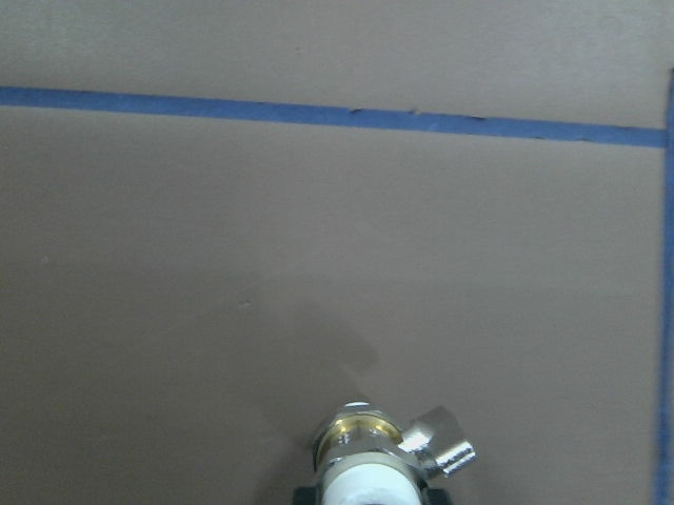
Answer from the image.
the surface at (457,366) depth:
0.242 m.
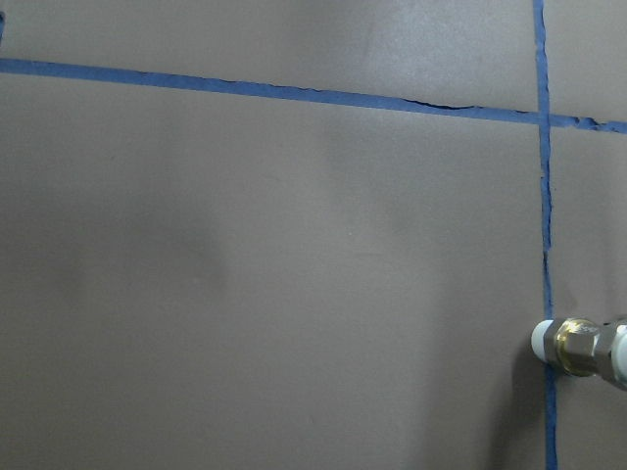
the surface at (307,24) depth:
0.338 m.
